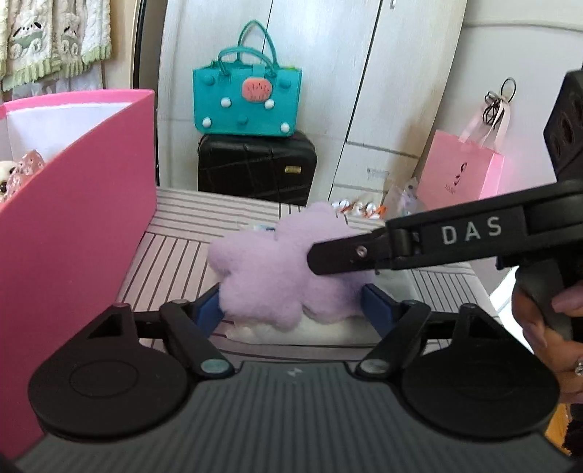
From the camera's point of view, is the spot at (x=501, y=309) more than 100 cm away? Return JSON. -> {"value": false}
